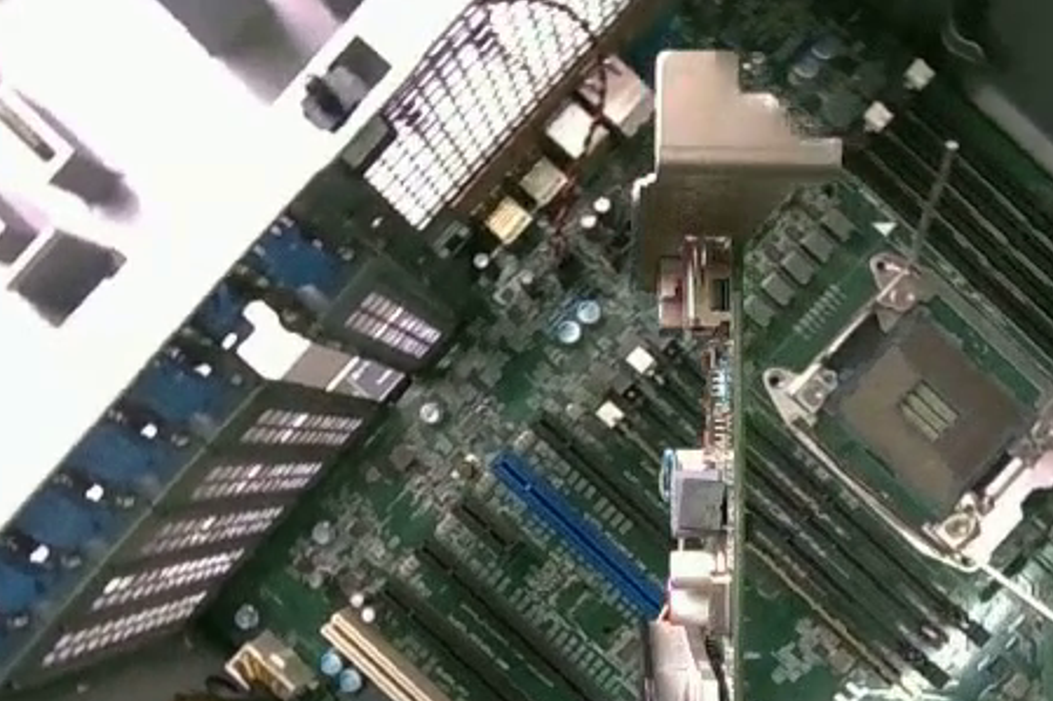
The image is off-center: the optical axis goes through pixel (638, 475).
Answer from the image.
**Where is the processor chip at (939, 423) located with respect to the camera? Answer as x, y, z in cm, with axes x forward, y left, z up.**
(32.8, -10.7, 1.9)

